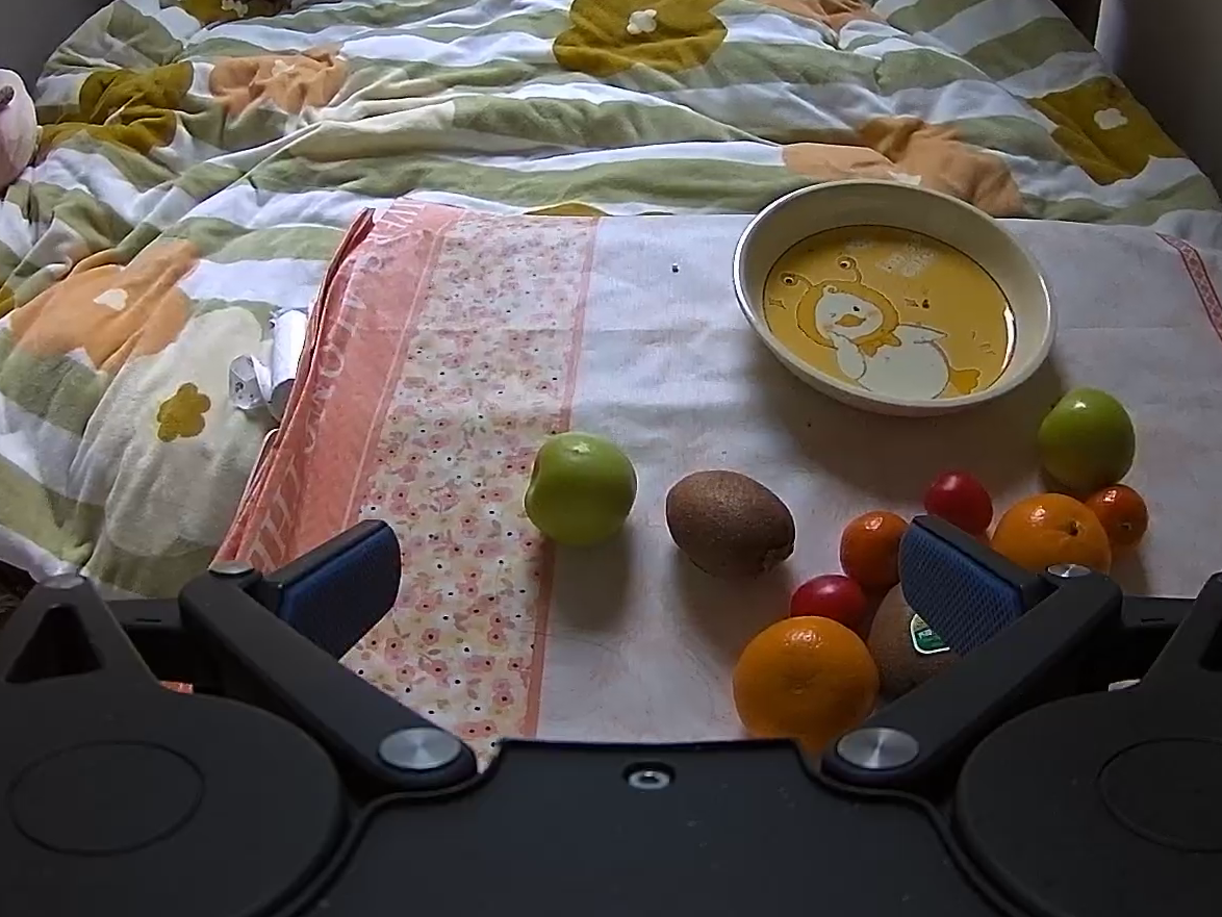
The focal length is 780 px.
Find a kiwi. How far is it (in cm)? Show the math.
Pixel: (733, 527)
Edge pixels: (667, 524), (793, 524)
Size in the image = 793 - 667 = 126 px
Actual size: about 5.7 cm
Depth = focal length * actual size / size in the image = 780 * 5.7 / 126 = 35.3 cm
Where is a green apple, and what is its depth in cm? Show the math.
Pixel: (583, 484)
Edge pixels: (567, 544), (596, 437)
Size in the image = sqrt((596 - 567)^2 + (544 - 437)^2) = 111 px
Actual size: about 5.3 cm
Depth = focal length * actual size / size in the image = 780 * 5.3 / 111 = 37.2 cm
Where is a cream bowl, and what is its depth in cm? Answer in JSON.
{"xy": [825, 207], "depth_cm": 51.4}
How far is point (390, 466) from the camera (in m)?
0.410
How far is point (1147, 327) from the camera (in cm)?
45.7
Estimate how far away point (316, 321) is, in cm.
45.3
